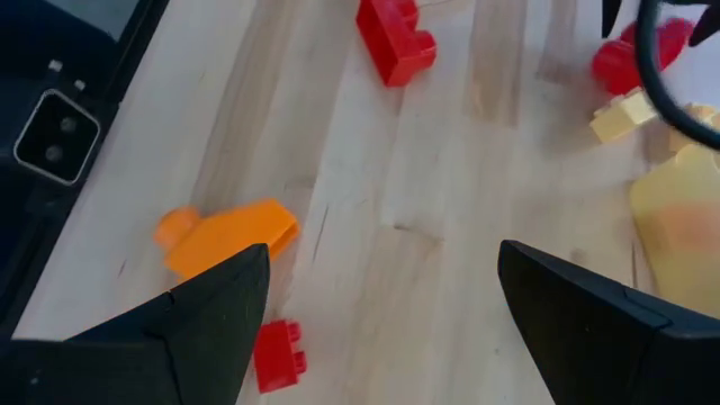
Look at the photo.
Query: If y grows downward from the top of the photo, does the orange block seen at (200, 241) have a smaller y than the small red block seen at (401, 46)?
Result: no
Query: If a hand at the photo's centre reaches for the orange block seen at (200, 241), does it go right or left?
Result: left
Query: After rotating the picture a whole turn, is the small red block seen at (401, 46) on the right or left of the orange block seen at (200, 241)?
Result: right
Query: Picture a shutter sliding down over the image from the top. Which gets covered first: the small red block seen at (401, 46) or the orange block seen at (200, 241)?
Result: the small red block
